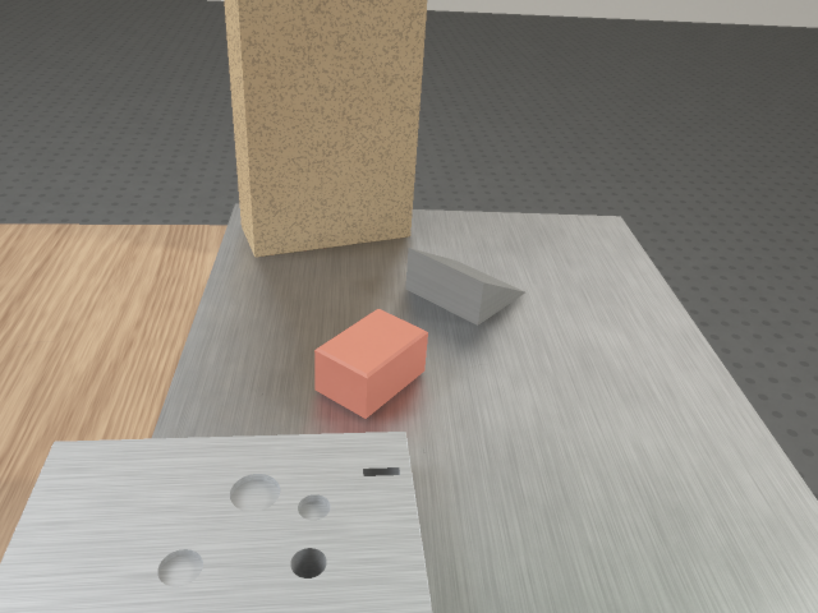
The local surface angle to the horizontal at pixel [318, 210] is 90 deg.
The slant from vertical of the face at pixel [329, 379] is 0 deg.
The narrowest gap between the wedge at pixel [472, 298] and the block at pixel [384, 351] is 0.06 m.
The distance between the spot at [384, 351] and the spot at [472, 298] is 0.09 m.
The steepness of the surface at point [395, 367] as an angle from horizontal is 89 deg.
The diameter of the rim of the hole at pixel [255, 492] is 0.02 m.
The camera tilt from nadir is 57 deg.
